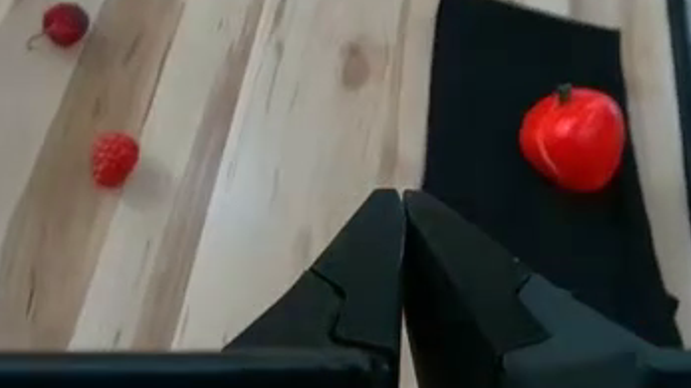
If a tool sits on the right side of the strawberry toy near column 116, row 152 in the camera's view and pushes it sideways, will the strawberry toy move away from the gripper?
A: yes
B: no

A

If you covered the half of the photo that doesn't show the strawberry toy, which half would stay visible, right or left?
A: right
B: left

B

